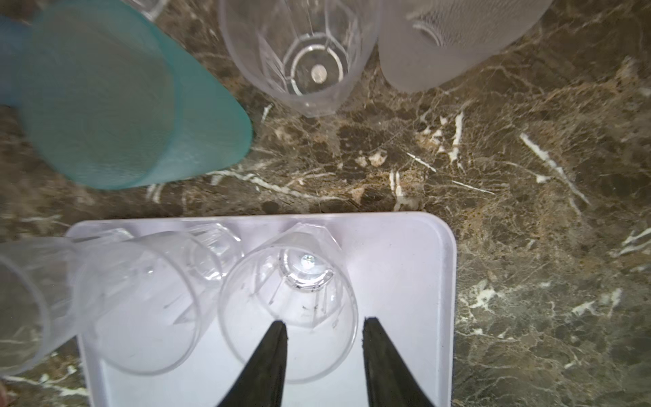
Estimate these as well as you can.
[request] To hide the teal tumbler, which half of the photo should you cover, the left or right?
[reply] left
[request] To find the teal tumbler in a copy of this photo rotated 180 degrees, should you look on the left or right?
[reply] right
